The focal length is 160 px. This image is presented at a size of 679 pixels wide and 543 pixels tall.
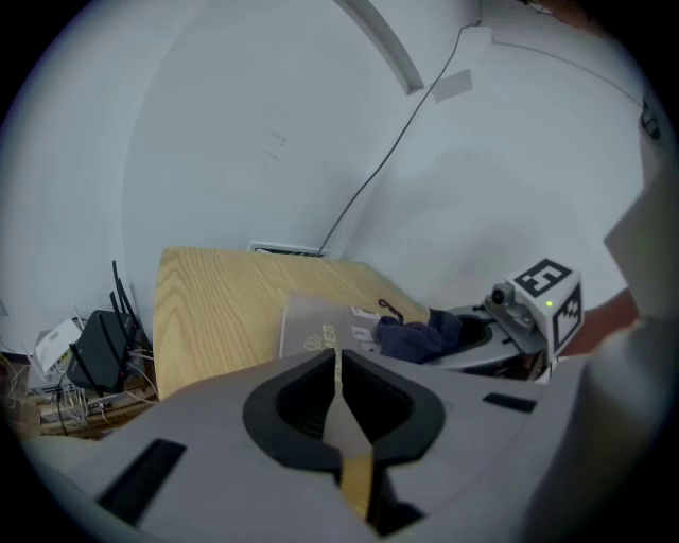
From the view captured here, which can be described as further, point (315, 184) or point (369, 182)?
point (369, 182)

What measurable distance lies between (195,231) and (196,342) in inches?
13.47

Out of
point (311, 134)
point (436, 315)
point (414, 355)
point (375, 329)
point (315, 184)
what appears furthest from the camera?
point (315, 184)

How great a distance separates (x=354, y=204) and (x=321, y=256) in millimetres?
248

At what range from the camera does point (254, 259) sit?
0.285m

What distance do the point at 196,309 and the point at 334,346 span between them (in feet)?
0.522

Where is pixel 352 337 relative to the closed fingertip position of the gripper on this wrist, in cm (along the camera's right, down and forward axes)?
(0.7, 2.1, 6.2)

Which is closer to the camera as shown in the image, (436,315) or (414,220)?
(436,315)

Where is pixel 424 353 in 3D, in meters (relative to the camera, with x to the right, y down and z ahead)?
(0.080, 0.077, 0.130)

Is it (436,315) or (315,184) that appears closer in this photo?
(436,315)

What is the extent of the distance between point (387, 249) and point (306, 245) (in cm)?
31.3

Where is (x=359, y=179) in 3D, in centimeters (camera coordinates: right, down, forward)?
(7.2, -34.0, 54.0)

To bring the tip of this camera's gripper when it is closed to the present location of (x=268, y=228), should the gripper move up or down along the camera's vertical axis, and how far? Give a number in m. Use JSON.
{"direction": "up", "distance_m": 0.184}

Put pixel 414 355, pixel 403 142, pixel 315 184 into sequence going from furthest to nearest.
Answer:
pixel 403 142
pixel 315 184
pixel 414 355

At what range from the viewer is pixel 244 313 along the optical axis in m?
0.175

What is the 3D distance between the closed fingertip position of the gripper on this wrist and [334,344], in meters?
0.050

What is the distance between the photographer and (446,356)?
4.85 inches

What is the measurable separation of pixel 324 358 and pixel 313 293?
0.664ft

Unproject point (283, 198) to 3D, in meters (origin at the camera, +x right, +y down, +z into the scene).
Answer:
(-0.160, -0.210, 0.422)

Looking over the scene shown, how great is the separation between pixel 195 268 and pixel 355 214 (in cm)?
54.6

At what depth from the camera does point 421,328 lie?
0.475 feet

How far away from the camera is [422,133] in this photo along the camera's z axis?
47.7cm

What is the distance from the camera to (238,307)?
0.178 meters

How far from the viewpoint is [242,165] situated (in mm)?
303

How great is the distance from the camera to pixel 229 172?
29.3cm

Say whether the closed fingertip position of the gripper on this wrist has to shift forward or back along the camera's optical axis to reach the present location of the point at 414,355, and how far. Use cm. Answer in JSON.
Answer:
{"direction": "forward", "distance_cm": 2.3}

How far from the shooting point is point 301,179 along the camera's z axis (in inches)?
16.53
